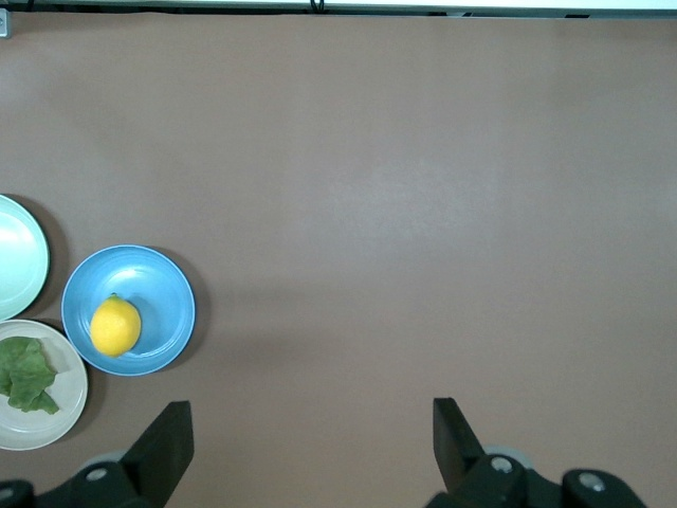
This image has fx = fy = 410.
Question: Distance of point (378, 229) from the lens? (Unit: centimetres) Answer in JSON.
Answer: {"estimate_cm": 63.7}

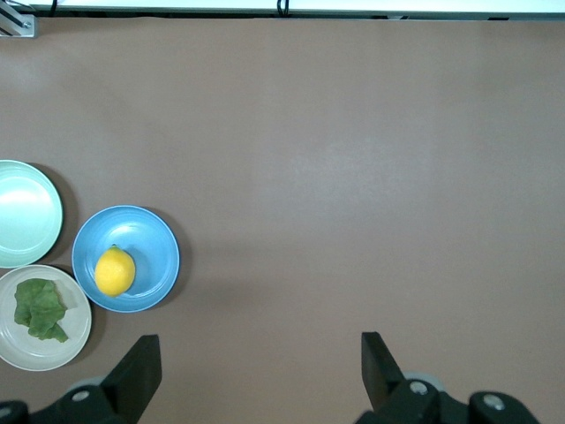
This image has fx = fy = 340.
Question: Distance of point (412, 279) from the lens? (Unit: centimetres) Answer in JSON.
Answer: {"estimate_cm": 64.1}

